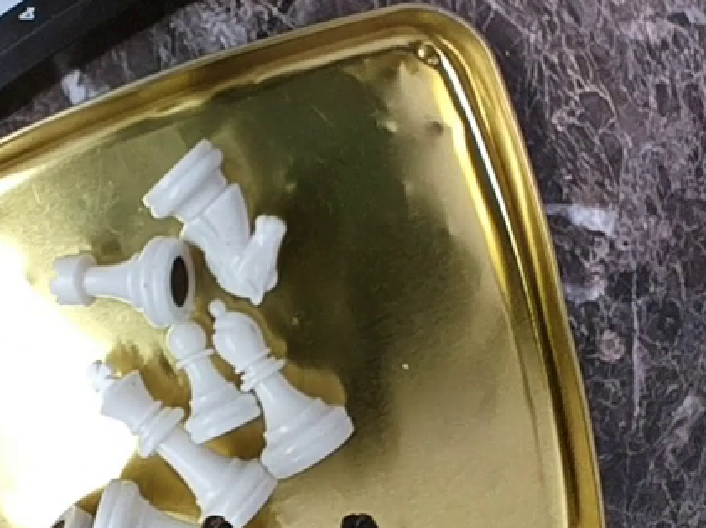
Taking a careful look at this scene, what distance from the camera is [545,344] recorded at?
12.5 cm

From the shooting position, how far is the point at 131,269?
10.4 centimetres

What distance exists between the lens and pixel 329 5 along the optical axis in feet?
0.371

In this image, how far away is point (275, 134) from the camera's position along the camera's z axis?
114 millimetres

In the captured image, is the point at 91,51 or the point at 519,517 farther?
the point at 519,517

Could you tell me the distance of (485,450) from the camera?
0.129m

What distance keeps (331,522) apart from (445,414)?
37 mm

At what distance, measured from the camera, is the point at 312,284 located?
0.119 metres

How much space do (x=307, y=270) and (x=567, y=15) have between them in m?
0.084

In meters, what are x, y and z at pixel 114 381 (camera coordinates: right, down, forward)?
(-0.049, 0.025, 0.110)

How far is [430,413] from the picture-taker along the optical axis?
0.126m

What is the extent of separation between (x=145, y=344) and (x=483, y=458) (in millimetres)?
82

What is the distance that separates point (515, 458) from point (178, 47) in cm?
12.1

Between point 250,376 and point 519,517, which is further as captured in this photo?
point 519,517

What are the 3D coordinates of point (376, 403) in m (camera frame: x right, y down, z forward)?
(0.005, 0.030, 0.124)

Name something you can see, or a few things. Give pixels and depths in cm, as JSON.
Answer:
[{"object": "gold tray", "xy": [435, 317], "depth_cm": 12.3}]

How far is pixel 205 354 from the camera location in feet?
0.366
